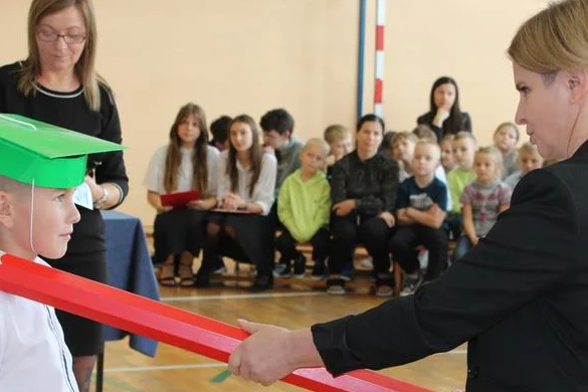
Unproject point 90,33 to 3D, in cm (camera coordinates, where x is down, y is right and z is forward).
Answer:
(-46, -57, 328)

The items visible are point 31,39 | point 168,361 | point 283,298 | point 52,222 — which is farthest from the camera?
point 283,298

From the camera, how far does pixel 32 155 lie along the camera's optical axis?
2.25m

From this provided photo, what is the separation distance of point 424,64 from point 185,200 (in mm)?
3783

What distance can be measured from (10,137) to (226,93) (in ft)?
29.4

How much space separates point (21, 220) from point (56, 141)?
0.19m

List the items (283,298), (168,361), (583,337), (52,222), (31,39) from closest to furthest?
1. (583,337)
2. (52,222)
3. (31,39)
4. (168,361)
5. (283,298)

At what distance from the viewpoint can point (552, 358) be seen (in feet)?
5.83

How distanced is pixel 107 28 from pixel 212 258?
2988 mm

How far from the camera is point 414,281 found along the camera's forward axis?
8424mm

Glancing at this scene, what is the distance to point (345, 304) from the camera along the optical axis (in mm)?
7993

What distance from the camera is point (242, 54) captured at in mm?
11100

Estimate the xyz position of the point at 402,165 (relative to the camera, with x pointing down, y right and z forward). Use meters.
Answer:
(-0.24, 0.85, 9.14)

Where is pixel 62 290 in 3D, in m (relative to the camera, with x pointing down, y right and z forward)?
(0.17, -0.42, 2.09)

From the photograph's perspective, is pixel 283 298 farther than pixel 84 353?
Yes

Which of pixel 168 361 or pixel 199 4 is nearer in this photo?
pixel 168 361

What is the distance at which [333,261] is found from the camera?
8.61 metres

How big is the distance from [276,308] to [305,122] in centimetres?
381

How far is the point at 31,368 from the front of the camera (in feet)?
7.37

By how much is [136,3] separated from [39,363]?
8.75m

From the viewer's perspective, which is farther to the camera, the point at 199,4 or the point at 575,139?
the point at 199,4

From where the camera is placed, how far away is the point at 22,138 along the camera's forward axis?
2.18 metres

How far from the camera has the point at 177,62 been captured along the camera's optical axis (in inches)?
430
